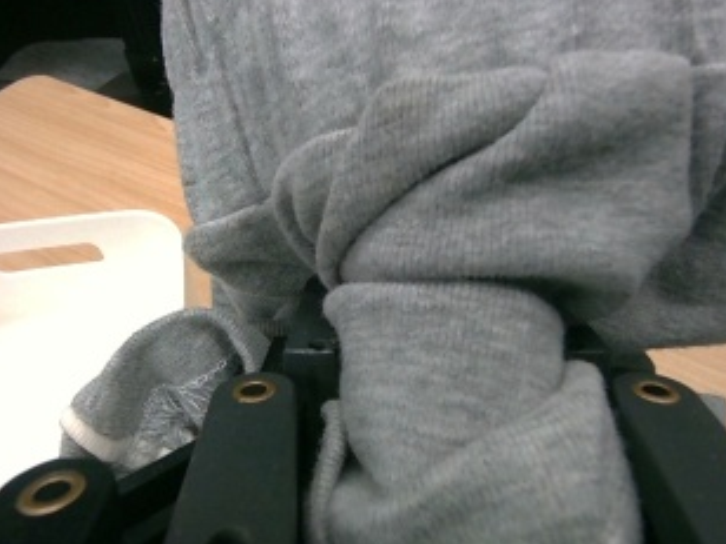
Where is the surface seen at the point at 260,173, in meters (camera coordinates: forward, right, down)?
(0.091, -0.018, -0.018)

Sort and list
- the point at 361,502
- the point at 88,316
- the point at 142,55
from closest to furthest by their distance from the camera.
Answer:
the point at 361,502 → the point at 88,316 → the point at 142,55

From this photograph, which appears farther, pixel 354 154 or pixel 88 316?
pixel 88 316

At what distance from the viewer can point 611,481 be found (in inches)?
2.35

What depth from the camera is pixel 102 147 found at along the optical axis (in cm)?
51.8

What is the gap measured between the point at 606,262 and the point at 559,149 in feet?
0.052

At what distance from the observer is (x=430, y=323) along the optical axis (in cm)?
6.6

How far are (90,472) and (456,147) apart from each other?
0.200ft

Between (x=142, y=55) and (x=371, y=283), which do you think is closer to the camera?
(x=371, y=283)

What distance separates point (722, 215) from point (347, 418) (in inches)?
2.71

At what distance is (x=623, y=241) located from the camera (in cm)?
6.6

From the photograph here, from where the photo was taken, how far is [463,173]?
0.066m

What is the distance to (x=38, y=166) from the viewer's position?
50.3cm

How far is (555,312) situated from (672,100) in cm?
3.1

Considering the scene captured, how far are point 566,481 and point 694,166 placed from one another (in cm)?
4.7

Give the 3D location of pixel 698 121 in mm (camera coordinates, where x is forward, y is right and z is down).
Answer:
(68, 46, -21)

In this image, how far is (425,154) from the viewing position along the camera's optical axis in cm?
6.7

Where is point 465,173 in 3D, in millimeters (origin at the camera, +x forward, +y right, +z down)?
(66, 13, -13)

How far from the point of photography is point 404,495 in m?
0.061

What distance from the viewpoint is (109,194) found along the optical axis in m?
0.476

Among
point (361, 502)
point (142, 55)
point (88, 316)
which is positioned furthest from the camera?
point (142, 55)

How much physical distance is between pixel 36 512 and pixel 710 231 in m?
0.104
